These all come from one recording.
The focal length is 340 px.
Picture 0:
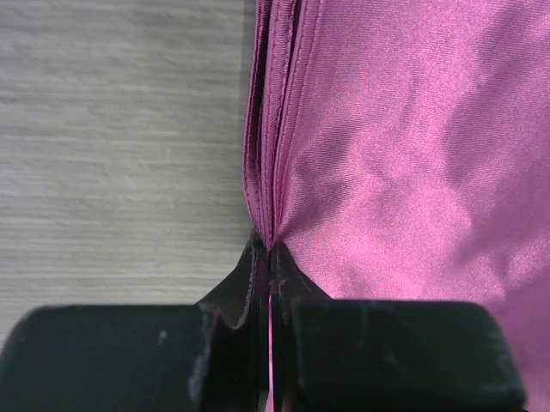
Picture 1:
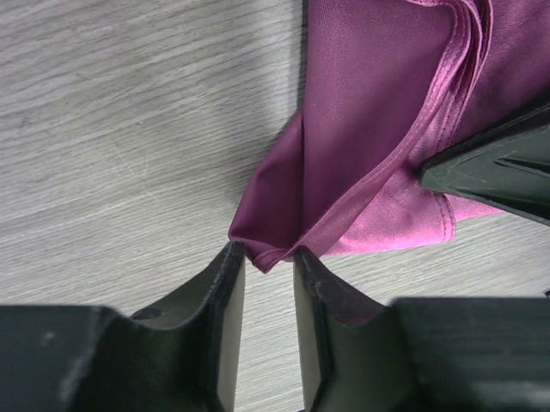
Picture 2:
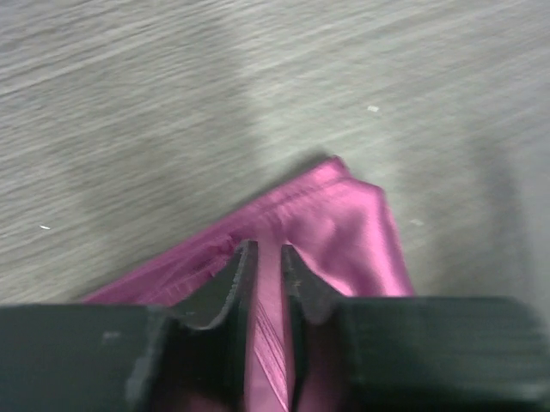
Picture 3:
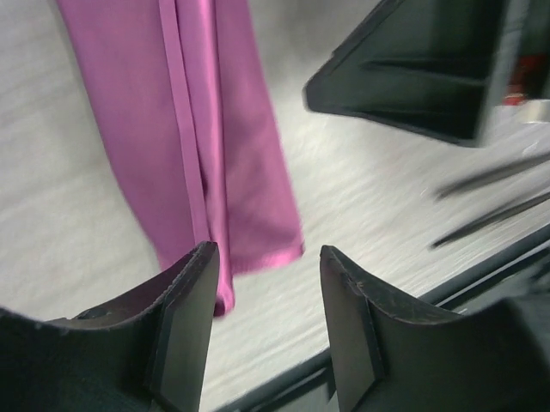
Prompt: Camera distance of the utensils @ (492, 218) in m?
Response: About 0.314 m.

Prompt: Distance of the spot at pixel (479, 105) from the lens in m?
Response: About 0.122 m.

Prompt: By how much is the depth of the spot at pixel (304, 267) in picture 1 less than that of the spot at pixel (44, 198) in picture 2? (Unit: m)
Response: 0.025 m.

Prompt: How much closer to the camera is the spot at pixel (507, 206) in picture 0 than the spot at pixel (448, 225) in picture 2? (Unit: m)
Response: 0.033 m.

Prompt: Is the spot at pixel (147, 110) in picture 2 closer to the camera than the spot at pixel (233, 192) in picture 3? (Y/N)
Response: Y.

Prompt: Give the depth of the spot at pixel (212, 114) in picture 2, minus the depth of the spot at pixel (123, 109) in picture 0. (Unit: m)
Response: 0.026 m.

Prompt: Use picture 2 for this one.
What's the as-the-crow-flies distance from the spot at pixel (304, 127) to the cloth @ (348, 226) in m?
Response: About 0.051 m.

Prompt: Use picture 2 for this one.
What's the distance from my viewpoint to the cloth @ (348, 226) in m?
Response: About 0.160 m.

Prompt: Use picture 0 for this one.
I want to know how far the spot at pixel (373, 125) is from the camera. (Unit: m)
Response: About 0.131 m.

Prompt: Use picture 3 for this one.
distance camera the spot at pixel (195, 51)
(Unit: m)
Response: About 0.175 m.

